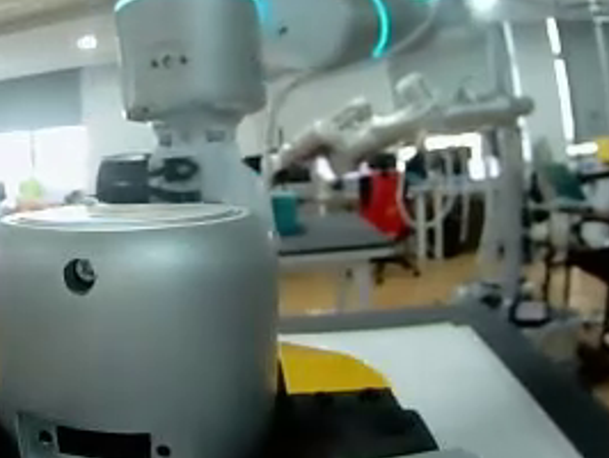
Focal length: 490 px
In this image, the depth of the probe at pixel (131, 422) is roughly 0.066 m.
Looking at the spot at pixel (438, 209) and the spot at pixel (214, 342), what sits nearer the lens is the spot at pixel (214, 342).
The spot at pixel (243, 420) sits 0.077 m from the camera.
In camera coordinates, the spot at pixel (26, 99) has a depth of 4.504 m.
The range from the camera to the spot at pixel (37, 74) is 4.491 m.
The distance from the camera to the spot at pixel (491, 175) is 2.220 m.
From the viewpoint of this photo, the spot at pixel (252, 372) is 0.078 m away.
